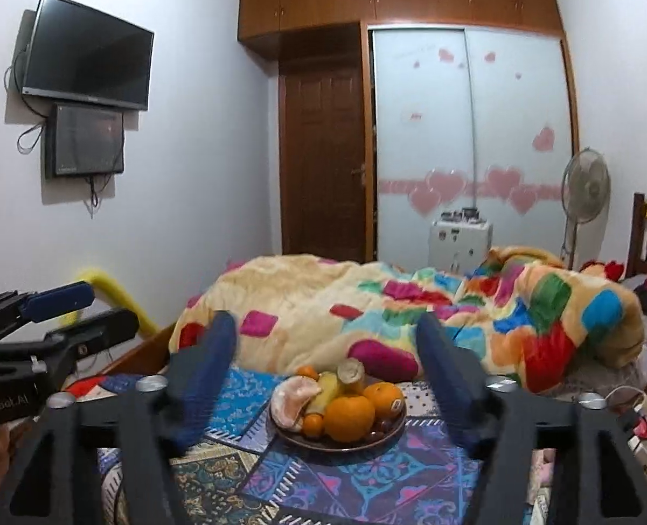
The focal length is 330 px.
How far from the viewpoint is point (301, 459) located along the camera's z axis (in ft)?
1.191

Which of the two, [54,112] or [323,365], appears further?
[54,112]

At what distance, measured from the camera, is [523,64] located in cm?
169.1

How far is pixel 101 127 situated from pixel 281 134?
1985 millimetres

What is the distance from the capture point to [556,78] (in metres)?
1.638

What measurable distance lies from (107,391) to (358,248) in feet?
8.189

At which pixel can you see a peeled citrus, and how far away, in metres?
(291, 400), 0.413 metres

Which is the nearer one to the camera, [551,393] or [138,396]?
[138,396]

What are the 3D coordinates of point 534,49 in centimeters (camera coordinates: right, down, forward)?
(149.7, -145.8, 162.6)

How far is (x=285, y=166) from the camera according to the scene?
2.967 meters

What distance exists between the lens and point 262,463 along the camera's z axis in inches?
13.84

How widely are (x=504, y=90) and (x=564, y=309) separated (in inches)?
73.10

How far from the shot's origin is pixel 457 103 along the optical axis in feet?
6.325

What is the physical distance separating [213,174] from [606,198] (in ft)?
8.288

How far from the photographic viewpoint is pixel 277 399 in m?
0.417

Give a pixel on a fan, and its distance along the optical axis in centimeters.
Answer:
[584,192], 137.0 centimeters

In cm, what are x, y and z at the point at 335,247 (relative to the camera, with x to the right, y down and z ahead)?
(11.1, -13.5, 298.9)

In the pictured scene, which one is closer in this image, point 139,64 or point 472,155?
point 139,64

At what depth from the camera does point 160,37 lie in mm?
1386
